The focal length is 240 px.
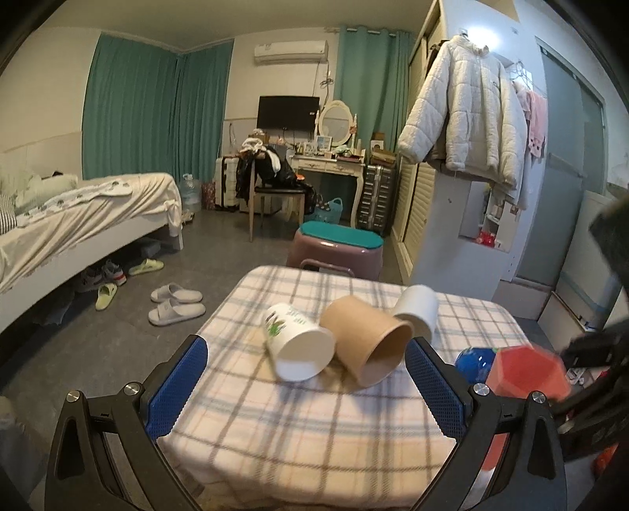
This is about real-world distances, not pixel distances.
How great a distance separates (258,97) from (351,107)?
1.147 meters

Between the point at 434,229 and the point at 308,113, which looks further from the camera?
the point at 308,113

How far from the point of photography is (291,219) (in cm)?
258.6

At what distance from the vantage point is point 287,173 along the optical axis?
1797mm

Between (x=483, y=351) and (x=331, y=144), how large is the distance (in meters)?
2.630

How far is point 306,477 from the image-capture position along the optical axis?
0.510 feet

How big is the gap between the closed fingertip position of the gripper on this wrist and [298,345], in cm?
12.2

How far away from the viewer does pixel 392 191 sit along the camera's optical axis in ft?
7.330

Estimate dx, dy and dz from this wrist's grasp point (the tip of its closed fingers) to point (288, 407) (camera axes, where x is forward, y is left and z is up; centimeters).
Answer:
(9.7, 1.7, -11.1)

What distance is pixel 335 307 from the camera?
288 mm

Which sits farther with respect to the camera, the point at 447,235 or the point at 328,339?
the point at 447,235

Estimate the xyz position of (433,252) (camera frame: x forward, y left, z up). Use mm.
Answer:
(1201, -707, 96)

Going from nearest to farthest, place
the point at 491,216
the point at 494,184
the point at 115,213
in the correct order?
the point at 494,184, the point at 115,213, the point at 491,216

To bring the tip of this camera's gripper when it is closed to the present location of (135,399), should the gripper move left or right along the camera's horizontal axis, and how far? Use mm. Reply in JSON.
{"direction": "left", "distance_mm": 56}

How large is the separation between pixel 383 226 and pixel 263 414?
2.375m

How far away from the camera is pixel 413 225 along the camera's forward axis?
1.652 m

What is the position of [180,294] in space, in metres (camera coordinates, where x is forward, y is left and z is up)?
(1.137, 0.649, -0.128)

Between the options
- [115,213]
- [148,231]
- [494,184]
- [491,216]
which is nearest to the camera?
[494,184]

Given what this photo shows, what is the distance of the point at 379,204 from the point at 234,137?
79.45 inches

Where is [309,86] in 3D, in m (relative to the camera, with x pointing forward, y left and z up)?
(2.219, -0.051, 2.117)

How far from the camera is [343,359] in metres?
0.256

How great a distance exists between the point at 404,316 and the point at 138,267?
163.4 cm

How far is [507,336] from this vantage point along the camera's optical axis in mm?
332

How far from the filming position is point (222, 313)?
353 mm

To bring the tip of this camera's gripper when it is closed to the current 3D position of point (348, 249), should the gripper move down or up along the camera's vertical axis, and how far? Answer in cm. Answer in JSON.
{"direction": "up", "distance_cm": 10.1}

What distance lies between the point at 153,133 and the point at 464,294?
155.32 inches

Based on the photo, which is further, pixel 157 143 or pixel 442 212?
pixel 157 143
